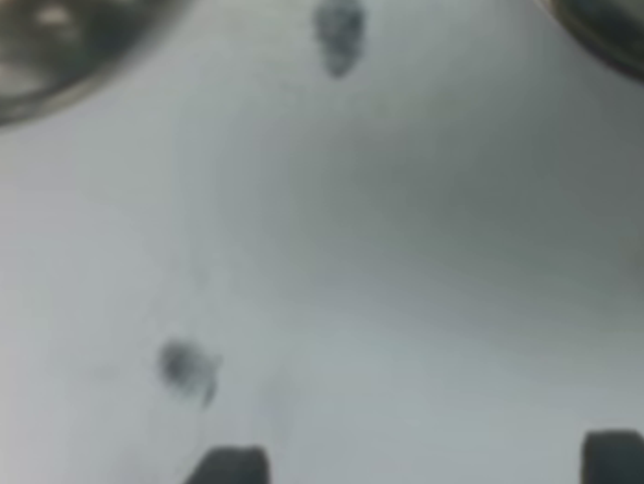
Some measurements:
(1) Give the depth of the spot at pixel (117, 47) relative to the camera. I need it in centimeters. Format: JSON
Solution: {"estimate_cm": 20.1}
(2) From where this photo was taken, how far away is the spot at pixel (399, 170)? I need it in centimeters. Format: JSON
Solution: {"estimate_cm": 21.1}
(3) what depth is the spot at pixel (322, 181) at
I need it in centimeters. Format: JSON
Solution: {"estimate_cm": 21.0}
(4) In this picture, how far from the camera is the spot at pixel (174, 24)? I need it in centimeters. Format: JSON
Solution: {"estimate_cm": 20.5}
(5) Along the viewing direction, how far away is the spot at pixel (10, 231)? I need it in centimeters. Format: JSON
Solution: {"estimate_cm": 20.9}
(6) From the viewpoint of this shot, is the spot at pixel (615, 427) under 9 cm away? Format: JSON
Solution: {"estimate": false}
